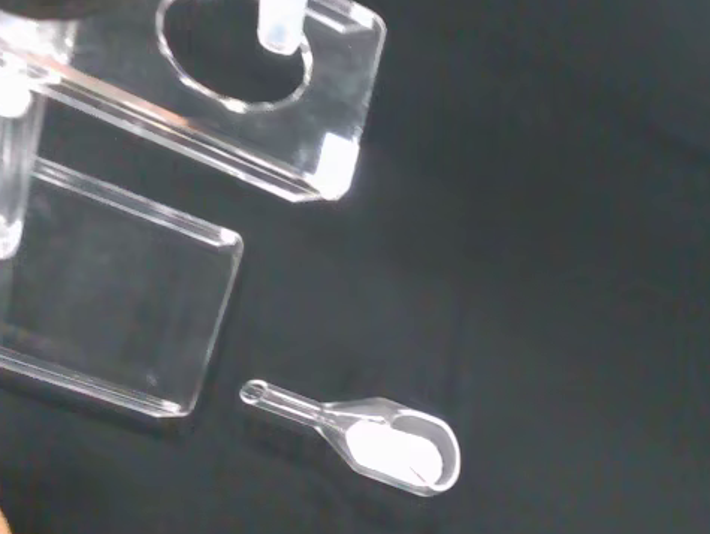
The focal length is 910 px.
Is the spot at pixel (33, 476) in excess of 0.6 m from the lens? No
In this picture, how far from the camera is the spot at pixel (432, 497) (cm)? 42.9 cm
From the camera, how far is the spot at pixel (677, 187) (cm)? 59.3 cm
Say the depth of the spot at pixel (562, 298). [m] 0.513 m
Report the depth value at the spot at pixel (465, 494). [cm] 43.7 cm
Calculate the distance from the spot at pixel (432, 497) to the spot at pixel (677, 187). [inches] 11.4 in
